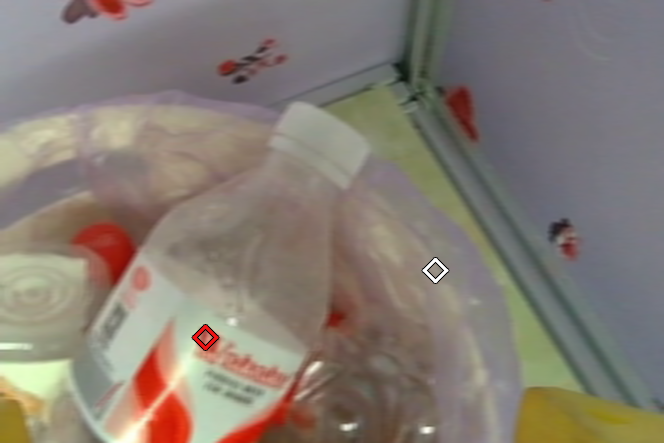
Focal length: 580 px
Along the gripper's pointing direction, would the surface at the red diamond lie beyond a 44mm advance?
Yes
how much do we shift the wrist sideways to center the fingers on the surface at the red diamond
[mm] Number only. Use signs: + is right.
-18
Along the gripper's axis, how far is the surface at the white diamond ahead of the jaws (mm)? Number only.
94
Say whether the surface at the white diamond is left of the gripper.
No
